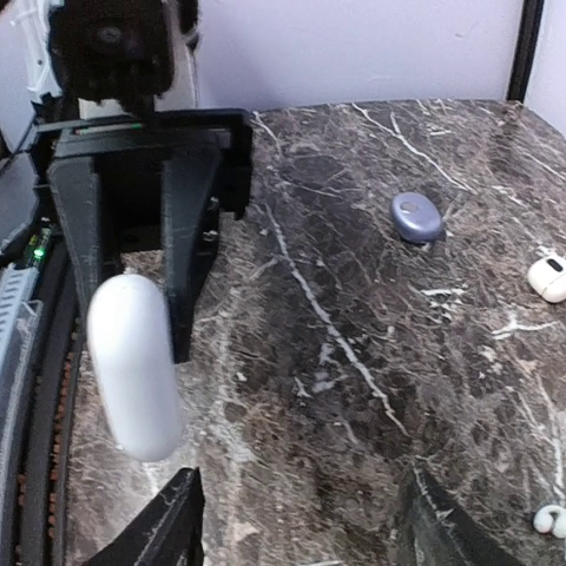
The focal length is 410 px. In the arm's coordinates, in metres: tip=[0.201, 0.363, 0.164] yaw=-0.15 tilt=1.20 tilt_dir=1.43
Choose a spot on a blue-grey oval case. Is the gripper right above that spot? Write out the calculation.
Blue-grey oval case: pixel (416, 217)
Going straight down, the gripper lands at: (305, 548)
Gap right in the picture ≈ 0.109 m
Gap up in the picture ≈ 0.275 m
Picture right, in the arm's axes = (cos(yaw), sin(yaw)) = (cos(-0.15), sin(-0.15)) = (0.989, -0.149)
Picture up, in the arm's axes = (-sin(yaw), cos(yaw)) = (0.149, 0.989)
Move = gap right × picture right + gap up × picture up = 0.109 × (0.989, -0.149) + 0.275 × (0.149, 0.989) = (0.149, 0.256) m
New position = tip + move = (0.201, 0.363) + (0.149, 0.256) = (0.350, 0.619) m
Length of the move = √(0.149² + 0.256²) = 0.296 m
Lined up (within 0.02 m)? 0.296 ≥ 0.02, so no
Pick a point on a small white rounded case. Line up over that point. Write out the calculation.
Small white rounded case: pixel (553, 278)
Going straight down, the gripper lands at: (305, 548)
Gap right in the picture ≈ 0.226 m
Gap up in the picture ≈ 0.193 m
Picture right, in the arm's axes = (cos(yaw), sin(yaw)) = (cos(-0.15), sin(-0.15)) = (0.989, -0.149)
Picture up, in the arm's axes = (-sin(yaw), cos(yaw)) = (0.149, 0.989)
Move = gap right × picture right + gap up × picture up = 0.226 × (0.989, -0.149) + 0.193 × (0.149, 0.989) = (0.252, 0.157) m
New position = tip + move = (0.201, 0.363) + (0.252, 0.157) = (0.453, 0.520) m
Length of the move = √(0.252² + 0.157²) = 0.297 m
Lined up to begin with (within 0.02 m)? 0.297 ≥ 0.02, so no
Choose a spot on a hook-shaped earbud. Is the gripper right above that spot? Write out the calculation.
Hook-shaped earbud: pixel (552, 519)
Going straight down, the gripper lands at: (305, 548)
Gap right in the picture ≈ 0.162 m
Gap up in the picture ≈ -0.003 m
Picture right, in the arm's axes = (cos(yaw), sin(yaw)) = (cos(-0.15), sin(-0.15)) = (0.989, -0.149)
Picture up, in the arm's axes = (-sin(yaw), cos(yaw)) = (0.149, 0.989)
Move = gap right × picture right + gap up × picture up = 0.162 × (0.989, -0.149) + (-0.003) × (0.149, 0.989) = (0.160, -0.027) m
New position = tip + move = (0.201, 0.363) + (0.160, -0.027) = (0.361, 0.336) m
Length of the move = √(0.160² + (-0.027)²) = 0.162 m
Lined up (within 0.02 m)? 0.162 ≥ 0.02, so no
